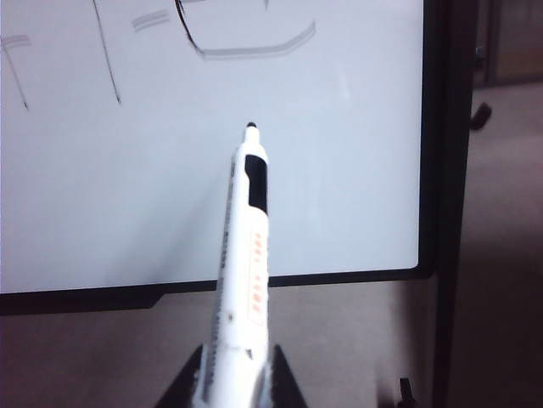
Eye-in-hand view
Along the optical axis, what's the offset from pixel (445, 193) to pixel (483, 306) (inches)?
34.6 inches.

Does pixel (231, 76) appear deeper in the image than pixel (326, 289)? (Y/N)
N.

Now determine: pixel (102, 57) or pixel (461, 364), which is farther from the camera?
Pixel (461, 364).

what is distance of pixel (132, 102) to the camera
(in inches)
14.5 inches.

What is the distance between pixel (231, 76) and pixel (326, 289), measured point to point (inches)?
47.3 inches.

How far does pixel (445, 193) sit from pixel (461, 364) (inches)?
36.5 inches.

Kindly provide the distance between pixel (483, 306) and pixel (102, 57). (in inches)
51.3 inches.

